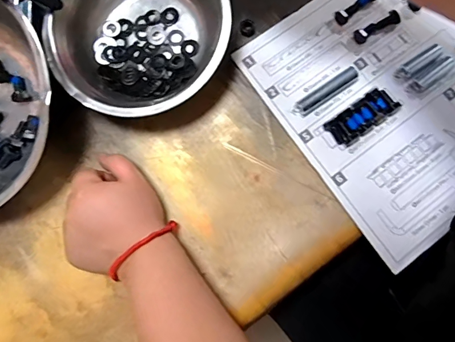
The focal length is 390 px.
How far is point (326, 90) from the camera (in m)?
0.41
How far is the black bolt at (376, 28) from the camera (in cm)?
43.4
